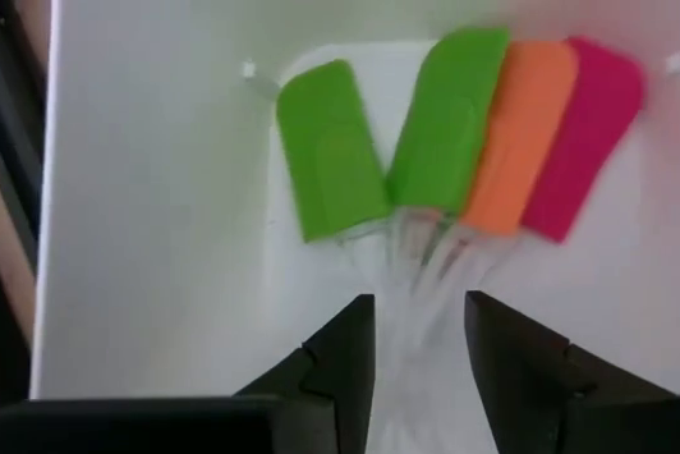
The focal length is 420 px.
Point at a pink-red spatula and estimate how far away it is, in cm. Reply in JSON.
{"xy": [582, 133], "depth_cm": 12.6}
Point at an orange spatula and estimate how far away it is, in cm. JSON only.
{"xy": [518, 133], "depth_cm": 12.2}
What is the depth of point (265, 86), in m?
0.141
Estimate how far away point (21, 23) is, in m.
0.170
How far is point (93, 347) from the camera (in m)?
0.089
